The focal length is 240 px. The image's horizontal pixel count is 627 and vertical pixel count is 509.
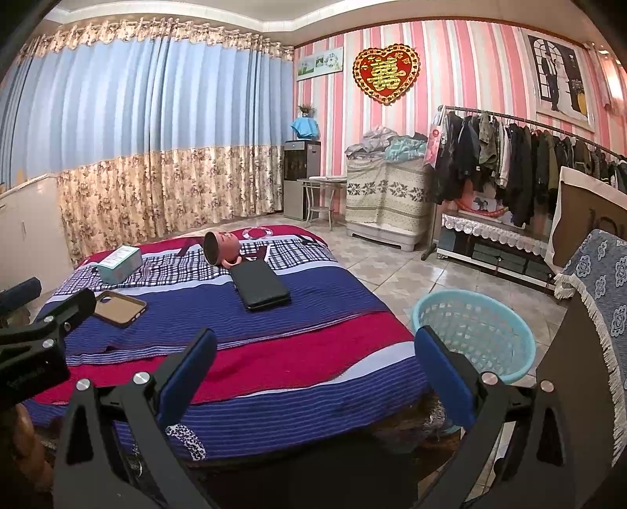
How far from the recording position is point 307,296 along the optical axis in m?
0.418

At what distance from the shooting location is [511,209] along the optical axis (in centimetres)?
138.5

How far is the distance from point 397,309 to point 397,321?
0.946m

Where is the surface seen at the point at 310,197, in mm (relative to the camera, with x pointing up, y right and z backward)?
(729, -47, -2910)

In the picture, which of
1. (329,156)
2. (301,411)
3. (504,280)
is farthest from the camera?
(329,156)

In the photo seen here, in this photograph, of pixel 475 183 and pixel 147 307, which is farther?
pixel 475 183

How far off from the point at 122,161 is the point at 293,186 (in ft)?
6.792

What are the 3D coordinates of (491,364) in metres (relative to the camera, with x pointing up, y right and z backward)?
(-0.228, 0.374, -0.371)

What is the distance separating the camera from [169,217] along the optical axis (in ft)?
7.323

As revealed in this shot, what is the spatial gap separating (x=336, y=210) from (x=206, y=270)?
8.211 ft

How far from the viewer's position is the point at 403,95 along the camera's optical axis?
2015 mm

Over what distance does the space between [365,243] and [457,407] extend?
223.2cm

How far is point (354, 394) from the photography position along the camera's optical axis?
0.774ft

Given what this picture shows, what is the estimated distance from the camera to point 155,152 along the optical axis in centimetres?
186.7

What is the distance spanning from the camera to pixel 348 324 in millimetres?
343

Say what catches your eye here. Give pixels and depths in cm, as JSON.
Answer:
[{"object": "light-blue basket", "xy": [473, 335], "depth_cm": 42.7}]

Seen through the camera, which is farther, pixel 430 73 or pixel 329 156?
pixel 329 156

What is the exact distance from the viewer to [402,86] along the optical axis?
1976 mm
